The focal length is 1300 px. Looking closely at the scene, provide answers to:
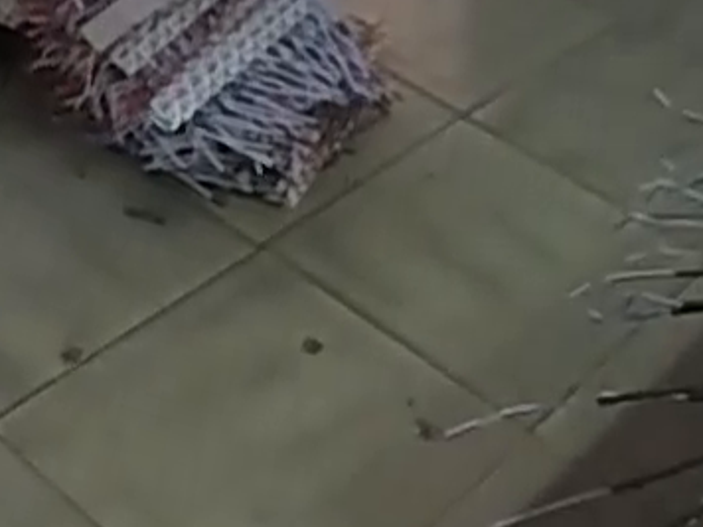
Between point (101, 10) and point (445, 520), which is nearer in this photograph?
point (445, 520)

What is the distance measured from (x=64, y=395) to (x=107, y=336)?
9.2 centimetres

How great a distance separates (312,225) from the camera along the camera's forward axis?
1.603 meters

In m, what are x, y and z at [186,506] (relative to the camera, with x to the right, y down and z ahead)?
(-0.165, 0.242, 1.318)

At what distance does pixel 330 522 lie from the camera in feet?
4.293

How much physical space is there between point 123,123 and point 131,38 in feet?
0.354

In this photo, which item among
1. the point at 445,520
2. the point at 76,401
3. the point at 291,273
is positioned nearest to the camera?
the point at 445,520

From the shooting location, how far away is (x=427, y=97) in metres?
1.836

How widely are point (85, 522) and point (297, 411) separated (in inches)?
10.49

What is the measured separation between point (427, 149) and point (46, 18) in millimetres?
542

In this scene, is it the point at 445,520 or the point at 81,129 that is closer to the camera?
the point at 445,520

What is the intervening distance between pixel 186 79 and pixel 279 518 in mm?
584

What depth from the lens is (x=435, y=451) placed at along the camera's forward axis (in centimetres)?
134.9

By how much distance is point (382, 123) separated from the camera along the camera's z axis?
1685 millimetres

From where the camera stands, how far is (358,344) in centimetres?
150.5

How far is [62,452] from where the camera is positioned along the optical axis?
4.418 feet

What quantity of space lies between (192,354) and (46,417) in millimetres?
191

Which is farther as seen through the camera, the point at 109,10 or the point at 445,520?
the point at 109,10

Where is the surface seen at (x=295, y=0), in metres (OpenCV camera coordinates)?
(-0.071, -0.329, 1.618)

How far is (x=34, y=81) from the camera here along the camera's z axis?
68.22 inches

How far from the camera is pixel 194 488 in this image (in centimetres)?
133.9

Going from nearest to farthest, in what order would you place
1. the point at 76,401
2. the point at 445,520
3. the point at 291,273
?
the point at 445,520 → the point at 76,401 → the point at 291,273

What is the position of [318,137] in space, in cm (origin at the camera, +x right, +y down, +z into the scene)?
(-4.1, -16.0, 164.1)
